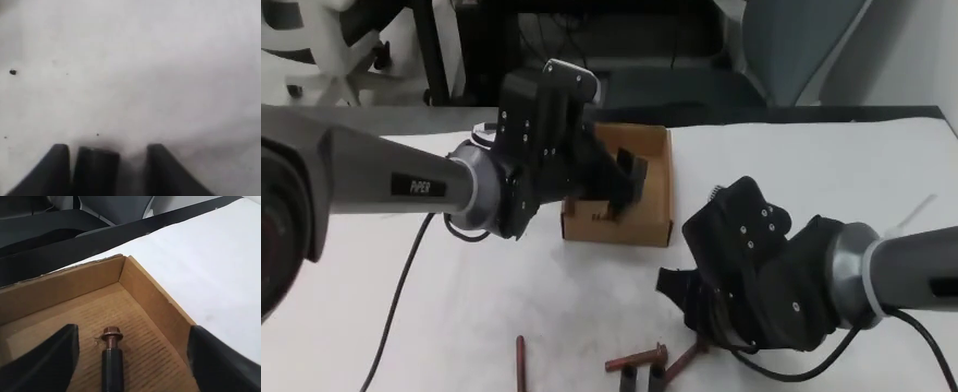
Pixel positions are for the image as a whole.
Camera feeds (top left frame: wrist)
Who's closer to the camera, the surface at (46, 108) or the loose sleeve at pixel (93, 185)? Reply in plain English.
The loose sleeve at pixel (93, 185), by the look of it.

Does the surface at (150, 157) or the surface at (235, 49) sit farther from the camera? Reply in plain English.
Probably the surface at (235, 49).

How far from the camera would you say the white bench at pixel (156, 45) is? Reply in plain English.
140 mm.

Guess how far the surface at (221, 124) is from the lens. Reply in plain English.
About 130 mm from the camera.

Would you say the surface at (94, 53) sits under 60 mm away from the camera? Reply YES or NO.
NO

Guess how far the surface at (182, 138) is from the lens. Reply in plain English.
Somewhere near 130 mm.

